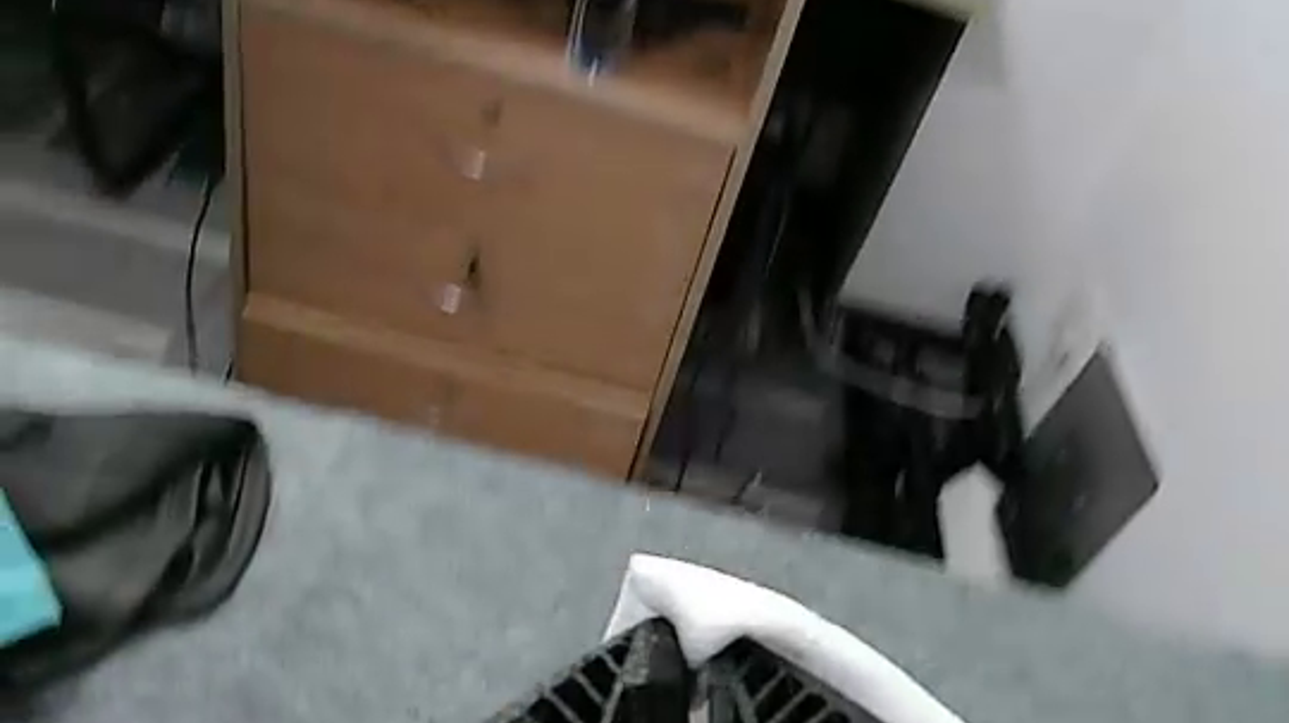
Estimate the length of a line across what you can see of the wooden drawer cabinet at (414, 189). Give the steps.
Physical size ≈ 52.6 cm
Edge pixels: (235, 189), (736, 189)
Apparent size = 736 - 235 = 501 px
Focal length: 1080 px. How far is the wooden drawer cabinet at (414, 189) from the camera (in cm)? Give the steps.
Distance from the camera = focal length · physical size / apparent size = 1080 · 52.6 / 501 = 113.4 cm
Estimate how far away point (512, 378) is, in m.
1.289
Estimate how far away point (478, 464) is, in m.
0.539
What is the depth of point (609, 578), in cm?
51.6
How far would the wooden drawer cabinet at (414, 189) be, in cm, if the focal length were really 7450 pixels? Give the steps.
Distance from the camera = focal length · physical size / apparent size = 7450 · 52.6 / 501 = 782.2 cm
